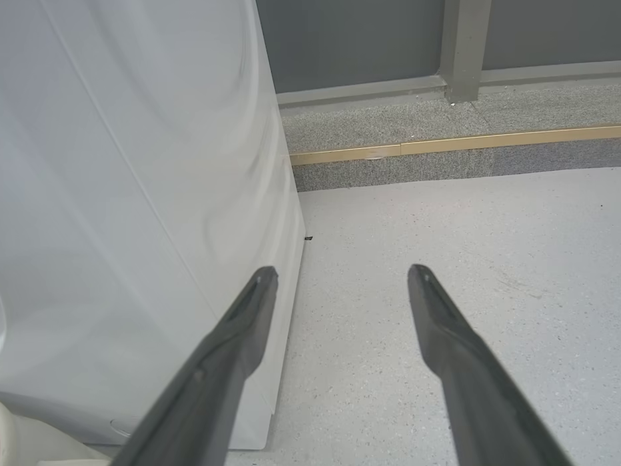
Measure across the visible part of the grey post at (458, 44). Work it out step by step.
Physical size ≈ 11.0 cm
Opposite edges: (442, 43), (484, 46)
Size in pixels = sqrt((484 - 442)^2 + (46 - 43)^2) = 42 px
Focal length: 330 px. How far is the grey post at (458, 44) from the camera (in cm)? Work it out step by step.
Distance from the camera = focal length * physical size / size in pixels = 330 * 11.0 / 42 = 86.4 cm
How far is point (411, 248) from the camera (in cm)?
68.0
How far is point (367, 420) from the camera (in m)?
0.434
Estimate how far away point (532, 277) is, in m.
0.588
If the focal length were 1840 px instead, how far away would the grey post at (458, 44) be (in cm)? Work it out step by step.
Distance from the camera = focal length * physical size / size in pixels = 1840 * 11.0 / 42 = 481.9 cm
